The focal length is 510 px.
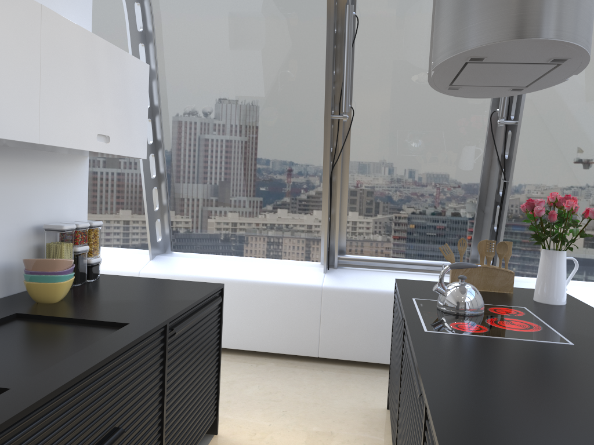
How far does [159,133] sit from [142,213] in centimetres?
78

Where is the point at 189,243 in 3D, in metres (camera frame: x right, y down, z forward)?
(-0.99, 0.20, 4.74)

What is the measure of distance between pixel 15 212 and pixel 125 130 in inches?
25.3

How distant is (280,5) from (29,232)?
2.52 m

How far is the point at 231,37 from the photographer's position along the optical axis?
13.3ft

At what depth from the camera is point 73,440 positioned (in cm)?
144

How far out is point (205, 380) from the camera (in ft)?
8.63

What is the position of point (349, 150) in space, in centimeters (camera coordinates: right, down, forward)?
(43, -58, 419)

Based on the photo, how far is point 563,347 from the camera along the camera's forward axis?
6.33ft

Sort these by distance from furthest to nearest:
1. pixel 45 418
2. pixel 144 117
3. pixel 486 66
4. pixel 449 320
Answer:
pixel 144 117, pixel 449 320, pixel 486 66, pixel 45 418

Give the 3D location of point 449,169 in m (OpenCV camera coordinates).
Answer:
(1.22, -0.43, 4.14)

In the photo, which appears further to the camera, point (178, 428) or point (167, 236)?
point (167, 236)

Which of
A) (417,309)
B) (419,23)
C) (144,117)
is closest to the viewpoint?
(417,309)

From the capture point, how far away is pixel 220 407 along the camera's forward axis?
10.6 feet

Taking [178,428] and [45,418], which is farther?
[178,428]

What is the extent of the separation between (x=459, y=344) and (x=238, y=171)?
2.89m

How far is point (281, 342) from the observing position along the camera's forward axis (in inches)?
164

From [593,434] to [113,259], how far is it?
159 inches

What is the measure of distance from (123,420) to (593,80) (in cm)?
381

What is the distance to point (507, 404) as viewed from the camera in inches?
54.3

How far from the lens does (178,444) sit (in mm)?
2288

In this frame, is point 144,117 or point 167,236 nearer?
point 144,117

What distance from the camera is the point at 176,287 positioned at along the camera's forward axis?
105 inches
